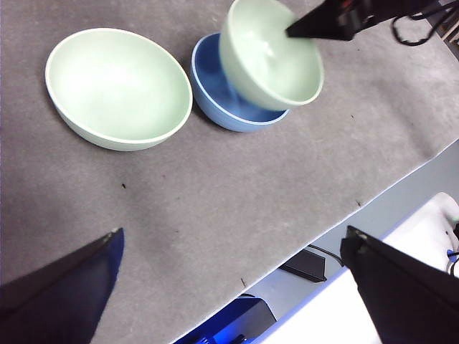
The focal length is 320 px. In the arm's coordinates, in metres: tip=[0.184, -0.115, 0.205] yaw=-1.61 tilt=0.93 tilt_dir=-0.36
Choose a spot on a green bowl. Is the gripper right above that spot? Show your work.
Green bowl: at (275, 69)
Where the gripper would land: (147, 303)
Gap right in the image ≈ 0.124 m
Gap up in the image ≈ 0.294 m
Image right, in the arm's axes = (cos(yaw), sin(yaw)) = (cos(-1.61), sin(-1.61)) = (-0.039, -0.999)
Image up, in the arm's axes = (-sin(yaw), cos(yaw)) = (0.999, -0.039)
Move = gap right × image right + gap up × image up = 0.124 × (-0.039, -0.999) + 0.294 × (0.999, -0.039) = (0.289, -0.135) m
Target = tip + move = (0.184, -0.115) + (0.289, -0.135) = (0.473, -0.250) m
Length of the move = √(0.289² + (-0.135)²) = 0.319 m
Lined up (within 0.02 m)? 0.319 ≥ 0.02, so no
